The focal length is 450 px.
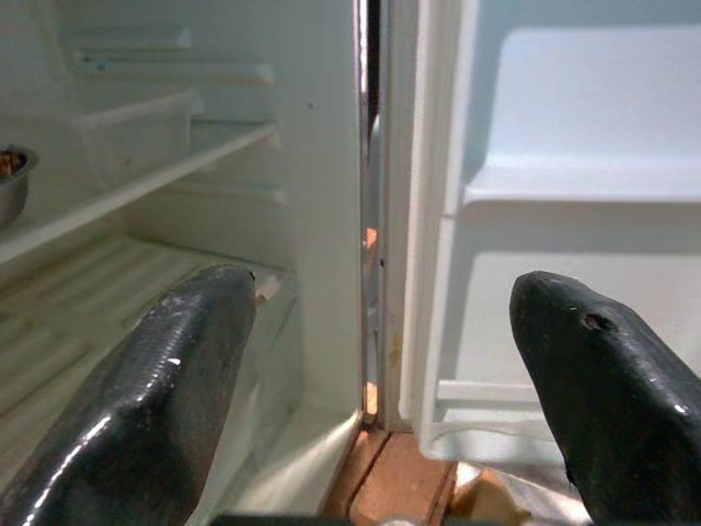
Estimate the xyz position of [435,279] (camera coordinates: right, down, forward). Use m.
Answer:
(0.072, 0.015, 0.405)

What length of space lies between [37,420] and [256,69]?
0.340m

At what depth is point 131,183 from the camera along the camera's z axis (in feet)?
1.028

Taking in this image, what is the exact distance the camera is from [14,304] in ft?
1.492

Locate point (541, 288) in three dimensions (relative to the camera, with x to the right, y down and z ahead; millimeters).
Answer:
(38, 5, 90)

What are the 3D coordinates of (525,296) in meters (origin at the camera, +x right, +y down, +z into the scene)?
(0.037, 0.007, 0.097)

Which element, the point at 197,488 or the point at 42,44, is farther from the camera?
the point at 42,44

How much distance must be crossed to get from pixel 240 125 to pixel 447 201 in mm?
217

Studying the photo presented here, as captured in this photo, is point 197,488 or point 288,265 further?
point 288,265

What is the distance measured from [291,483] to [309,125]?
427mm

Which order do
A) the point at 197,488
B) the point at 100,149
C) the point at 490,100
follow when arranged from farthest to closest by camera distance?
the point at 100,149 > the point at 490,100 > the point at 197,488

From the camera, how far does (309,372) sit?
599 millimetres

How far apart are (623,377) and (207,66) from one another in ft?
1.417

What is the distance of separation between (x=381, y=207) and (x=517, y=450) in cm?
34.1

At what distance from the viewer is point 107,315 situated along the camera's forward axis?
442 millimetres

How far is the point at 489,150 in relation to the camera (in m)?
0.381

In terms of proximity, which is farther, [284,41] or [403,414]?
[403,414]

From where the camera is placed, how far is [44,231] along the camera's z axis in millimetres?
254

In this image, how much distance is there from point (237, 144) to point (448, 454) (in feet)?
1.436

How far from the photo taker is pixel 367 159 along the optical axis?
16.26 inches

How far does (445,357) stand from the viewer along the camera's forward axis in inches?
20.46

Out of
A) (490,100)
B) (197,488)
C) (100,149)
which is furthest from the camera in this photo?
(100,149)

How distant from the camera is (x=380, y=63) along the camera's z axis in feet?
1.163
